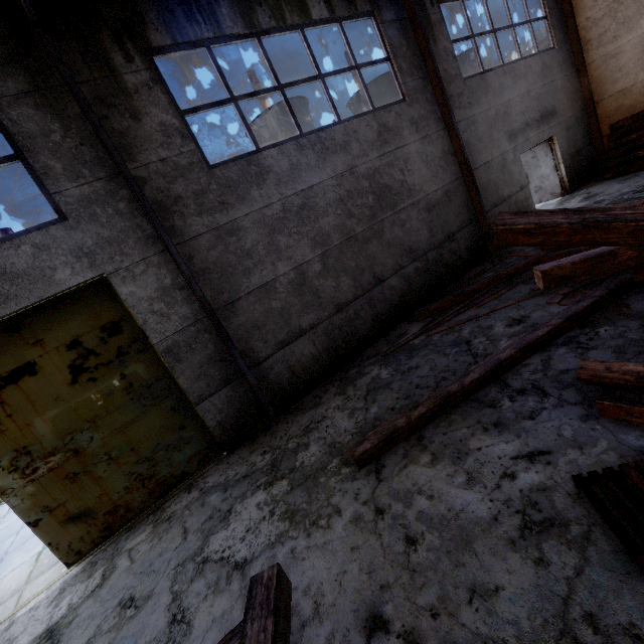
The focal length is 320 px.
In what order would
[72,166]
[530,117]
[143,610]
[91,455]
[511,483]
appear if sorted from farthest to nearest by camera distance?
[530,117], [91,455], [72,166], [143,610], [511,483]

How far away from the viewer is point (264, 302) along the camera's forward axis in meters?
6.46

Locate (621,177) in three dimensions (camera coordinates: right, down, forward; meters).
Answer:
(10.07, -4.86, 10.83)

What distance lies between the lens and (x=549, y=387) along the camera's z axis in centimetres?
400

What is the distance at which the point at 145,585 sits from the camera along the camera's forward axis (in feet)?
13.6

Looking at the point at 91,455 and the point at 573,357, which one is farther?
the point at 91,455

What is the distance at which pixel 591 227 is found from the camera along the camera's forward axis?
2.47 metres

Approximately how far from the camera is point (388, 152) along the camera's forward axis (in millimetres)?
7906

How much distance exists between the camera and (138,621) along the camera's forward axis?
12.1ft

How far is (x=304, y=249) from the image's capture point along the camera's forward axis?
22.5 ft

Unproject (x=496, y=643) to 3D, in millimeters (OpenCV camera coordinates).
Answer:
(1185, 2182, 2186)

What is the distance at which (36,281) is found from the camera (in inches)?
189

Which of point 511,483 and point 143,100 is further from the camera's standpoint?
point 143,100

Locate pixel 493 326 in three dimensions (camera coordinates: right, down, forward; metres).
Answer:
(3.17, 0.08, 5.95)

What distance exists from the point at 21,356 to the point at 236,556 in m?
4.36

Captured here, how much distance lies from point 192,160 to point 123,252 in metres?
2.06

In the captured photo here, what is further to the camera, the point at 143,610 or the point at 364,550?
the point at 143,610

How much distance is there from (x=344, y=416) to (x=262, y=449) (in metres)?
1.64

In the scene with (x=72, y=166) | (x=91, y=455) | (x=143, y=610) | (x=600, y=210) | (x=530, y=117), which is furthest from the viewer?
(x=530, y=117)

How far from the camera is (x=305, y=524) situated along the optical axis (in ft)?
12.6

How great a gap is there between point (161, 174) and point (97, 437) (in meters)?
4.58

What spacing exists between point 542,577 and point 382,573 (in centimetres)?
128

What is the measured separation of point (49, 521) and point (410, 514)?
5.62 metres
